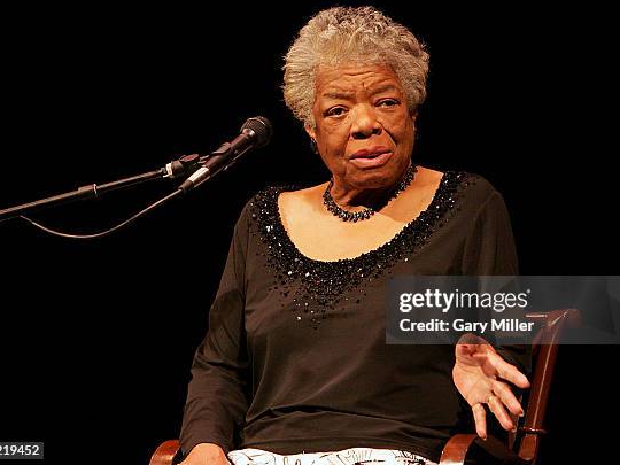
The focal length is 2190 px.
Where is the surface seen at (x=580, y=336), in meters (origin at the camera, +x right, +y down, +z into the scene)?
(0.67, 0.26, 5.43)

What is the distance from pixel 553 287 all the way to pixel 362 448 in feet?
2.91

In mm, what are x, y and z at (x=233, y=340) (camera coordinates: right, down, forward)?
(-195, 275, 5583)

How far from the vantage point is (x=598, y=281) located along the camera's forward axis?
18.0 feet

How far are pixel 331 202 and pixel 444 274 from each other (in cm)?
62

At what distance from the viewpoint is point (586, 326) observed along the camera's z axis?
542cm

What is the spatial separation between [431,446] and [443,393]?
0.19 meters

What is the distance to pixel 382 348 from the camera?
500 cm

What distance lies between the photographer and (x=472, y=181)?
5326 mm

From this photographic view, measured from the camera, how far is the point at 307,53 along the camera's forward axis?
5.42m

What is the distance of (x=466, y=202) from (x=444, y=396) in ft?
1.67

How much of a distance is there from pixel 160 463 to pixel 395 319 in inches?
24.8

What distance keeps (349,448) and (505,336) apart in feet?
1.44

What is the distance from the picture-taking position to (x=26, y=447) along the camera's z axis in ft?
21.2

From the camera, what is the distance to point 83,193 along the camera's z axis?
15.2 ft

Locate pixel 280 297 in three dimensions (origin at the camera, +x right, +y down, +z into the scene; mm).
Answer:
(-72, 160, 5348)

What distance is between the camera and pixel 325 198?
224 inches

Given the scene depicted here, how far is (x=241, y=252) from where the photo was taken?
570cm
